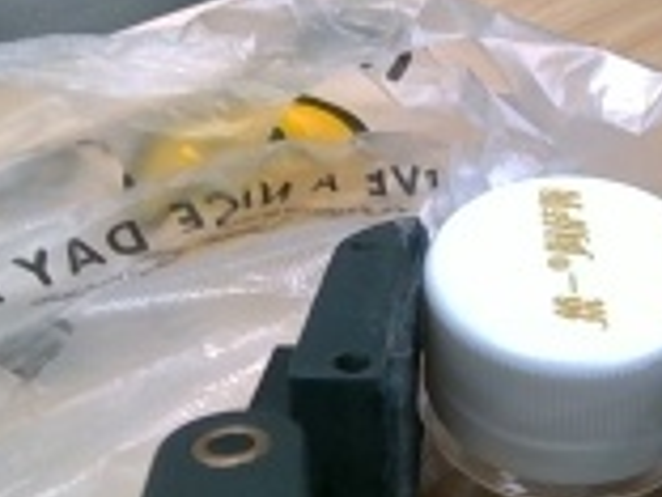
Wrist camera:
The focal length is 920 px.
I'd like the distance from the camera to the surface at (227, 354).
19.5 cm.
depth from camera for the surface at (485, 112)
34.2 cm.
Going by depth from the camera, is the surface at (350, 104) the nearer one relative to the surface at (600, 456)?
No.
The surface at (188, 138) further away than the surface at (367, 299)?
Yes.
